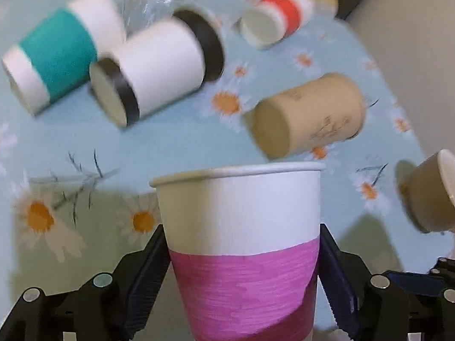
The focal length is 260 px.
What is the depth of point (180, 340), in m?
0.136
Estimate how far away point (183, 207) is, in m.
0.082
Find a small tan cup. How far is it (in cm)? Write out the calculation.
Location: (324, 111)
Edge pixels: (299, 86), (317, 146)
Apparent size = √((317 − 299)² + (146 − 86)²) = 63 px
Actual size ≈ 5.3 cm
Depth = focal length × actual size ÷ apparent size = 260 × 5.3 ÷ 63 = 21.9 cm
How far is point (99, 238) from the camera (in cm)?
14.7
